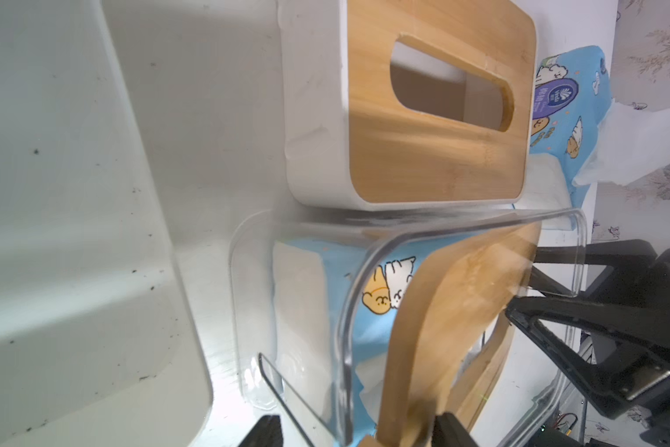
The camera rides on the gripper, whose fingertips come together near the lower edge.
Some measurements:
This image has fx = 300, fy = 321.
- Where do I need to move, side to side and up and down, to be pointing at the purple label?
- Right 192 mm / up 94 mm
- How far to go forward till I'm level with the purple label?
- About 263 mm
